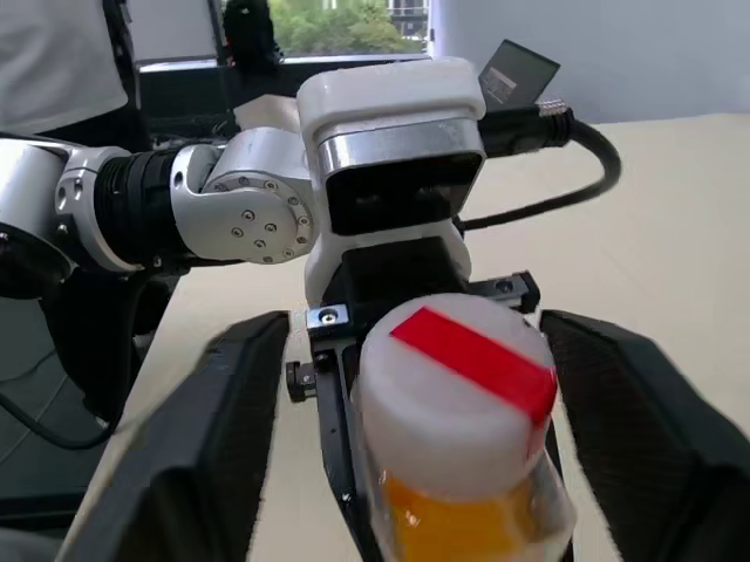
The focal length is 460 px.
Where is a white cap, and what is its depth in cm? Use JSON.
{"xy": [457, 381], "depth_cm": 8.7}
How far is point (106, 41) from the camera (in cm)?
86.0
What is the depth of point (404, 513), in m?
0.090
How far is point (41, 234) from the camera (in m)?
0.231
